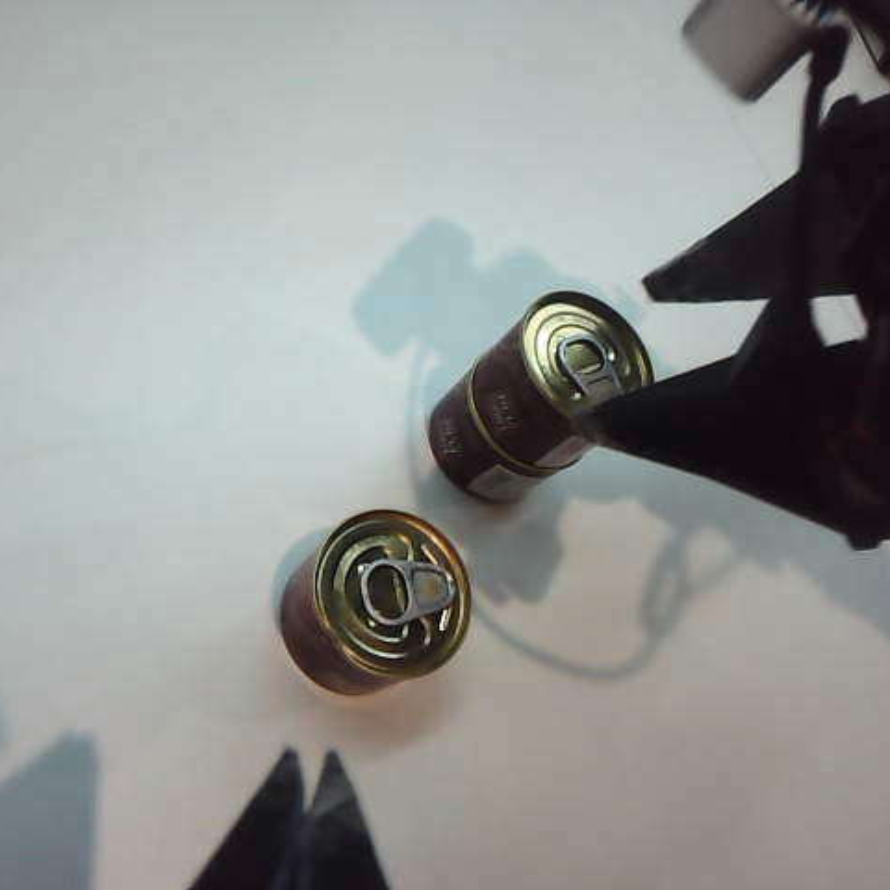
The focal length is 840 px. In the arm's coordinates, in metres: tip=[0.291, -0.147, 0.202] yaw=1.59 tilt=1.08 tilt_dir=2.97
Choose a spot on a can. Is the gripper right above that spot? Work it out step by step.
Can: at (377, 607)
Where the gripper would land: (137, 880)
Gap right in the image ~ 0.054 m
Gap up in the image ~ 0.074 m
Image right, in the arm's axes = (cos(yaw), sin(yaw)) = (cos(1.59), sin(1.59)) = (-0.019, 1.000)
Image up, in the arm's axes = (-sin(yaw), cos(yaw)) = (-1.000, -0.019)
Move = gap right * image right + gap up * image up = 0.054 * (-0.019, 1.000) + 0.074 * (-1.000, -0.019) = (-0.075, 0.053) m
Target = tip + move = (0.291, -0.147) + (-0.075, 0.053) = (0.216, -0.094) m
Distance to move = sqrt((-0.075)**2 + 0.053**2) = 0.092 m
Lined up (within 0.02 m)? 0.092 >= 0.02, so no
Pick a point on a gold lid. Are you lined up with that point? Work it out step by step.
Gold lid: at (586, 356)
Where the gripper would land: (137, 880)
Gap right in the image ~ 0.110 m
Gap up in the image ~ 0.155 m
Image right, in the arm's axes = (cos(yaw), sin(yaw)) = (cos(1.59), sin(1.59)) = (-0.019, 1.000)
Image up, in the arm's axes = (-sin(yaw), cos(yaw)) = (-1.000, -0.019)
Move = gap right * image right + gap up * image up = 0.110 * (-0.019, 1.000) + 0.155 * (-1.000, -0.019) = (-0.157, 0.107) m
Target = tip + move = (0.291, -0.147) + (-0.157, 0.107) = (0.134, -0.040) m
Distance to move = sqrt((-0.157)**2 + 0.107**2) = 0.190 m
Lined up (within 0.02 m)? 0.190 >= 0.02, so no
